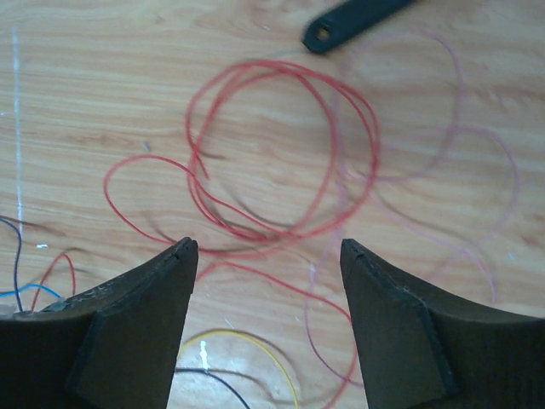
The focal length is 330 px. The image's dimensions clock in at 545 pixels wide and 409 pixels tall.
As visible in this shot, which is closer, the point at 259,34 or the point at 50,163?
the point at 259,34

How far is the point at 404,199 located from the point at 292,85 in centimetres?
10.6

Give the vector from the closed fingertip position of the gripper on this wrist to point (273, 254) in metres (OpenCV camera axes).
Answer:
(0.009, 0.017, 0.082)

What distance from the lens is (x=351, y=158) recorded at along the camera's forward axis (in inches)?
8.64

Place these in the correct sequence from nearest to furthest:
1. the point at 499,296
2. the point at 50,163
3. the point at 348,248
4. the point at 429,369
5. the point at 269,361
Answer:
the point at 429,369, the point at 348,248, the point at 499,296, the point at 269,361, the point at 50,163

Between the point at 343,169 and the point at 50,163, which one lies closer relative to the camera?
the point at 343,169

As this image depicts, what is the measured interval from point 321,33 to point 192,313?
0.706 ft

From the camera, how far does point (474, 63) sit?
204 mm

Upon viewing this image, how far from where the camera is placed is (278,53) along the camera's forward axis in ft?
0.735

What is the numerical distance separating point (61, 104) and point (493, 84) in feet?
0.997

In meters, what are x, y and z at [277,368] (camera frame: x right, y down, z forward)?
(0.005, 0.118, 0.234)

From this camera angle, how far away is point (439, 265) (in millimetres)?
213

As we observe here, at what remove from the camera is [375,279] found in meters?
0.104

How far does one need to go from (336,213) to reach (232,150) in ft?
0.275

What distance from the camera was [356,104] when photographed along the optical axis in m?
0.217

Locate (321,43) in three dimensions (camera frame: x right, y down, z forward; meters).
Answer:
(0.033, -0.103, 0.214)

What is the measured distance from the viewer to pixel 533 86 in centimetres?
19.9

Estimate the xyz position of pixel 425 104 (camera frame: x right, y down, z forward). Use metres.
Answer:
(0.099, -0.063, 0.210)

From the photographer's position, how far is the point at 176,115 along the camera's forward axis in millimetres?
238

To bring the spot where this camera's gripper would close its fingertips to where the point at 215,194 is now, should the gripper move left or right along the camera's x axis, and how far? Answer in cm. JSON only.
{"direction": "left", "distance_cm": 3.2}

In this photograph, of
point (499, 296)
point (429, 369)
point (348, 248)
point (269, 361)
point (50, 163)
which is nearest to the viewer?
point (429, 369)

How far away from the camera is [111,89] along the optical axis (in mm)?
246

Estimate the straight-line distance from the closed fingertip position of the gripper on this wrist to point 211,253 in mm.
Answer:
97

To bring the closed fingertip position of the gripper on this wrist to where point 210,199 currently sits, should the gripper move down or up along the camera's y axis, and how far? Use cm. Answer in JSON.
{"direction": "up", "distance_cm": 2.1}

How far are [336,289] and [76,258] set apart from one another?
20.1 cm

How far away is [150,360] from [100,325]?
3.5 centimetres

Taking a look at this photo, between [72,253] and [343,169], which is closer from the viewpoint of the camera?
[343,169]
